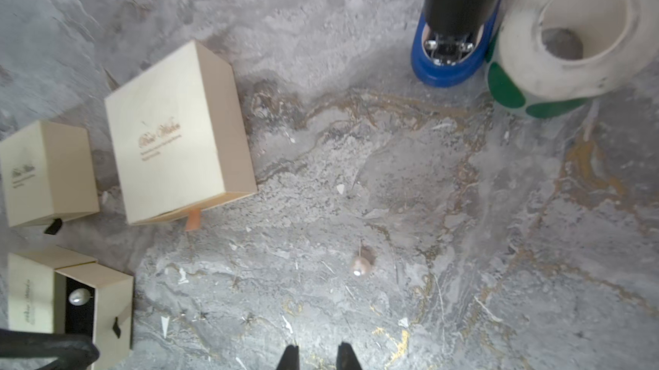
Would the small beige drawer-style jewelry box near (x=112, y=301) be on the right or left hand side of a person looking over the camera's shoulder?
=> left
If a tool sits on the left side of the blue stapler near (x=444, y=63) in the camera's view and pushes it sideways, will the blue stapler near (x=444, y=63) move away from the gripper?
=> yes
